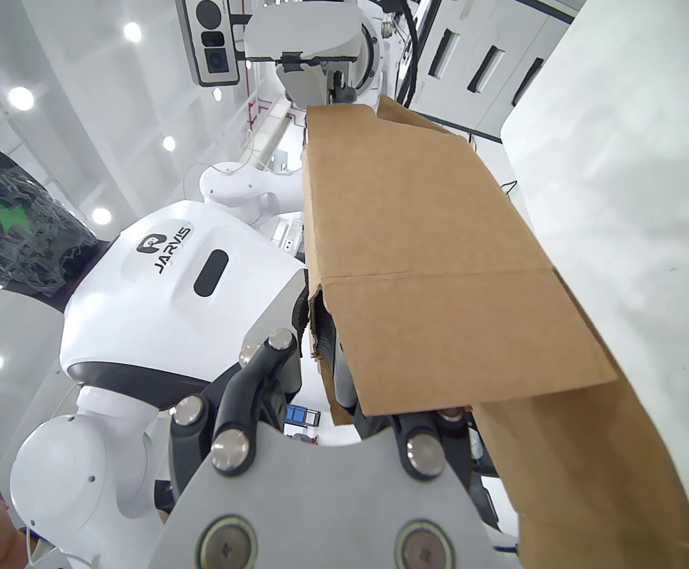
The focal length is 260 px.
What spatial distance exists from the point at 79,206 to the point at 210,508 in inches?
196.51

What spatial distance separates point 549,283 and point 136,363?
13.71 inches

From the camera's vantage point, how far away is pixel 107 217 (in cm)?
373.2

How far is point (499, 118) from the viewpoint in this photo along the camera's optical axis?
2.401ft

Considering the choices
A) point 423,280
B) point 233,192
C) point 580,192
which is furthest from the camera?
point 233,192

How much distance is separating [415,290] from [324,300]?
0.093 ft

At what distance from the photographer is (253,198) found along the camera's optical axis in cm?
47.4

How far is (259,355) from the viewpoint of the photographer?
0.081 m

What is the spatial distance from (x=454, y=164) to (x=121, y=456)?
0.401 metres

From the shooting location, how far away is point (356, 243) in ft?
0.299

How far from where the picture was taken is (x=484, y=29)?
0.564 meters

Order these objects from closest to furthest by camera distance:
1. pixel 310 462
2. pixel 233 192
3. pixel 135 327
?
1. pixel 310 462
2. pixel 135 327
3. pixel 233 192

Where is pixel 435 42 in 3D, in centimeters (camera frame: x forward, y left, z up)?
(60.9, -26.1, 60.2)

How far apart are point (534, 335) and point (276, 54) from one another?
158mm

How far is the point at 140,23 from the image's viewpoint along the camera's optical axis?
124.93 inches

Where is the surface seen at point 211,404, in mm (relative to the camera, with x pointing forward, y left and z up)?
(74, 35, -36)

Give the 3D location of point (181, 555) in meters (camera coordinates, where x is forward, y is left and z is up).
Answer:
(0.044, 0.028, -0.051)

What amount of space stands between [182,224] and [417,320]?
1.143ft

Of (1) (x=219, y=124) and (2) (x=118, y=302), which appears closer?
(2) (x=118, y=302)

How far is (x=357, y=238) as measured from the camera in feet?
0.302

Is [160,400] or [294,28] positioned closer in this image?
[294,28]

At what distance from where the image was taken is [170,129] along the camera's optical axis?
4.012m

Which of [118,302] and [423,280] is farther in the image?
[118,302]
